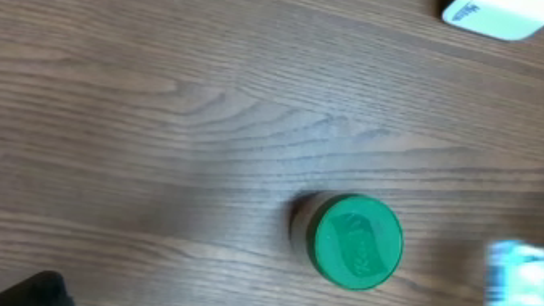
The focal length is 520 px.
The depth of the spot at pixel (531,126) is 19.2 inches.
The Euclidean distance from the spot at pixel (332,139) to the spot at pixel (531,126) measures 8.0 inches.
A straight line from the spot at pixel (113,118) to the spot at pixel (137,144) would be 1.1 inches long.
